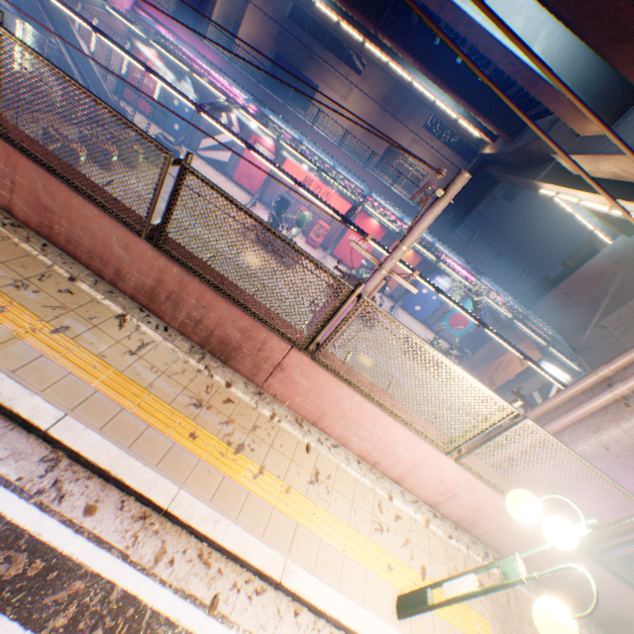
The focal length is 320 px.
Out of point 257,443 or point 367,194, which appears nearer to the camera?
point 257,443

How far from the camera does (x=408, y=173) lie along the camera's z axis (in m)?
43.6

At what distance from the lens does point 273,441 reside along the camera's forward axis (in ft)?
14.3

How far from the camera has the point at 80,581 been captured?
2.64 metres

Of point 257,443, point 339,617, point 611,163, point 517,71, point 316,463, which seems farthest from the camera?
point 517,71

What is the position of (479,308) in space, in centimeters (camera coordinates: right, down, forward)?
(719, -37, 1399)

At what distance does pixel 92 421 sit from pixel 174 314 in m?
1.72

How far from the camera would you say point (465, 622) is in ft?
13.3

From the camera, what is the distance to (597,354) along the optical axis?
17.9 metres

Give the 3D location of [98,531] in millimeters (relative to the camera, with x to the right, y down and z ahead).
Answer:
(-2003, 1966, 2906)

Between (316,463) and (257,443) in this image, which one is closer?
(257,443)

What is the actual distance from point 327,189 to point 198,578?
2545 cm

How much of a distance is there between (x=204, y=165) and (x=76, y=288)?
25621 millimetres

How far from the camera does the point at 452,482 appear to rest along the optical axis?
472 cm

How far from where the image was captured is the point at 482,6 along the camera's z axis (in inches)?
77.2

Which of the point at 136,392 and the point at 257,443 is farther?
the point at 257,443

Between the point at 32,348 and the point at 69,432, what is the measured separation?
3.63 feet

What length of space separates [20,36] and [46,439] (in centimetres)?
1915

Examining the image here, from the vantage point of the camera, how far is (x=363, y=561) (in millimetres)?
3867

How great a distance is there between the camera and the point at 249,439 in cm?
417

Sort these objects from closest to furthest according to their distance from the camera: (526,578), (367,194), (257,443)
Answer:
(526,578) → (257,443) → (367,194)

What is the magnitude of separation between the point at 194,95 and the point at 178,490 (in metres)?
29.6

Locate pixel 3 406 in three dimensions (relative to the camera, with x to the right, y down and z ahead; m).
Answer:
(-3.00, 0.86, 3.04)
